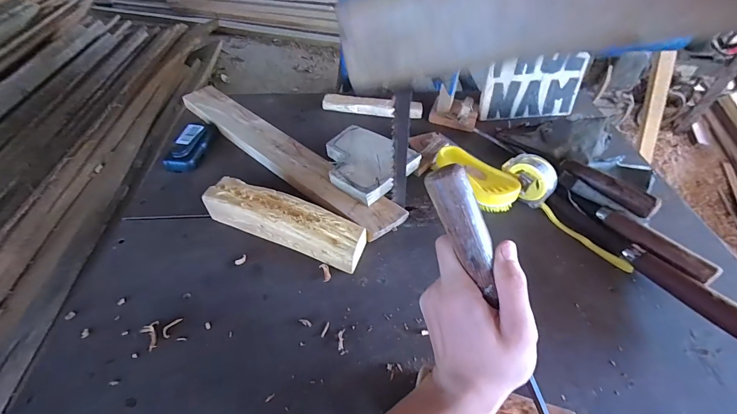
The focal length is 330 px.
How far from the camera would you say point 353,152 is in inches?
18.47

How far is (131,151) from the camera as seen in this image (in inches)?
50.82

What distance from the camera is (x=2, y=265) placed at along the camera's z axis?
89.4 centimetres

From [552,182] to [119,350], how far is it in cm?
53.0

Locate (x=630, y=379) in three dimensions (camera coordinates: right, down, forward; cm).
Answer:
(25.4, 16.7, 32.3)

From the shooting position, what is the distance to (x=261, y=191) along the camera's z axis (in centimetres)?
42.8

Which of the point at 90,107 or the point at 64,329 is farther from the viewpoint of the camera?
the point at 90,107

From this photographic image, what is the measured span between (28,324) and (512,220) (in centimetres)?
118.8

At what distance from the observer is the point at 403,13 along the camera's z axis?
0.17 meters

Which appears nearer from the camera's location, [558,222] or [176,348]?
[176,348]

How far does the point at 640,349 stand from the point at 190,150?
62.5cm

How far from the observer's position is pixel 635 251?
39.6 cm

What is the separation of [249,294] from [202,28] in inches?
80.47

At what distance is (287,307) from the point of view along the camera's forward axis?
365mm

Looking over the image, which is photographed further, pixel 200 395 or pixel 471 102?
pixel 471 102

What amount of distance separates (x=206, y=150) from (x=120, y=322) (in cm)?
27.7

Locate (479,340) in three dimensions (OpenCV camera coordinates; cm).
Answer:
(7.8, 9.4, 23.4)

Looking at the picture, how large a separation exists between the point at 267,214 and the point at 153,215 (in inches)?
7.22

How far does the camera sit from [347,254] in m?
0.38

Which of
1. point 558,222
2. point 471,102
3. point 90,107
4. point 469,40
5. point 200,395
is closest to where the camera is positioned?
point 469,40

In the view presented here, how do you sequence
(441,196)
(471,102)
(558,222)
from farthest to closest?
(471,102) > (558,222) > (441,196)

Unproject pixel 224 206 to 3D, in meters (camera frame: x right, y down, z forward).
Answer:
(-0.178, -0.001, 0.410)

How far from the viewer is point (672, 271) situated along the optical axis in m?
0.37
